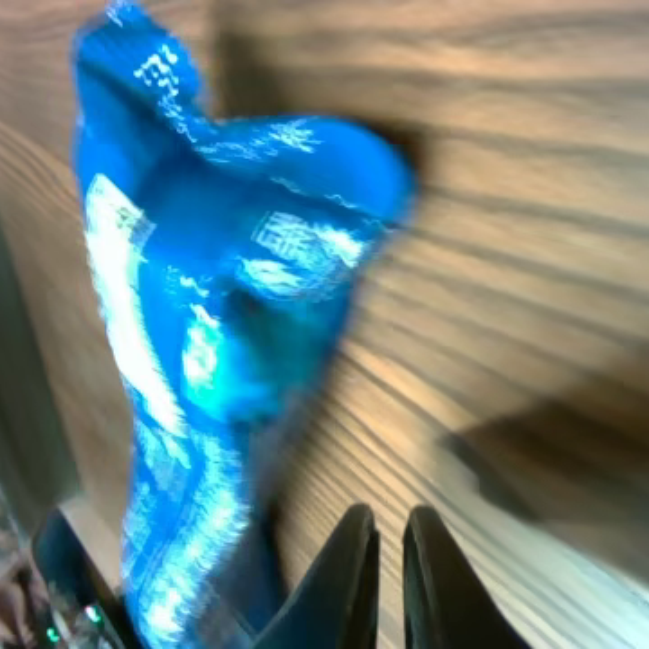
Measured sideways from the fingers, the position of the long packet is 2.2 centimeters to the left.
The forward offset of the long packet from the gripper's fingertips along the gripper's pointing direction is 1.7 centimeters.
